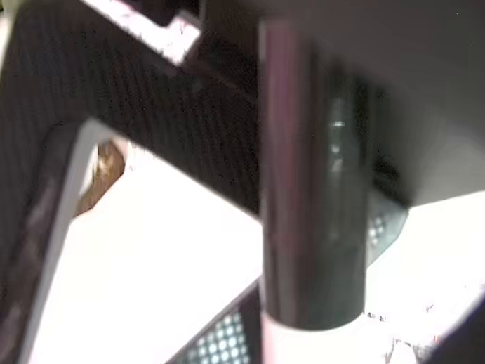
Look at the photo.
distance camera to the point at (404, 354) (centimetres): 29.4
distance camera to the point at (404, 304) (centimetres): 32.1
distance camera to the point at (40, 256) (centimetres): 6.9
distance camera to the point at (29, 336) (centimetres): 6.8
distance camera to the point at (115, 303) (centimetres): 30.7
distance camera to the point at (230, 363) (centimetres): 7.2
